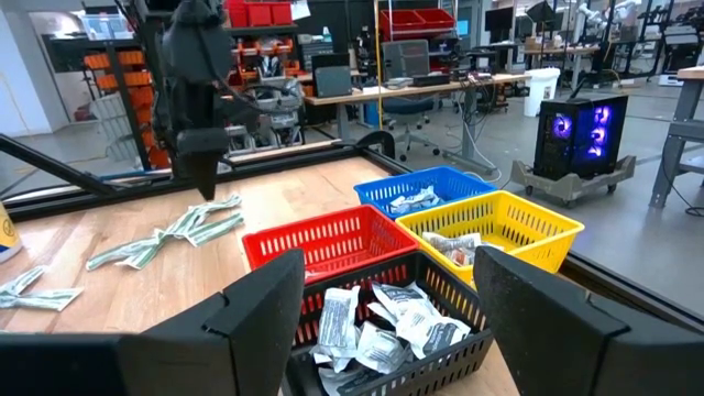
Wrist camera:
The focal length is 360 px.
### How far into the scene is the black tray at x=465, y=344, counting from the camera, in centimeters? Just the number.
24.1

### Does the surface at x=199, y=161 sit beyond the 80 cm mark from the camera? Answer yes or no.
no

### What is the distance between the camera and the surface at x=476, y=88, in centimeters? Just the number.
266.6

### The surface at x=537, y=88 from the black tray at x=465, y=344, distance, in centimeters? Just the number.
462.0

